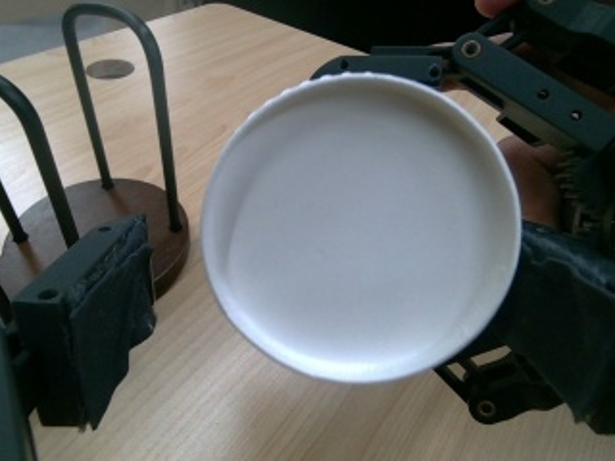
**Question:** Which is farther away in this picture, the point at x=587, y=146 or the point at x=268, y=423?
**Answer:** the point at x=268, y=423

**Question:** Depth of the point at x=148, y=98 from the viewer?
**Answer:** 38.7 centimetres

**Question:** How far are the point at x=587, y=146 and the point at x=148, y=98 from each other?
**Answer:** 36.6 centimetres

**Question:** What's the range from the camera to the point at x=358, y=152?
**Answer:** 8.3 centimetres

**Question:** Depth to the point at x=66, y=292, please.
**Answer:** 6.2 centimetres

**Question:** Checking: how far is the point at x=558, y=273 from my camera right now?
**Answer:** 7.5 centimetres

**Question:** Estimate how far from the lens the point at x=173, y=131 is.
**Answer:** 35.3 centimetres

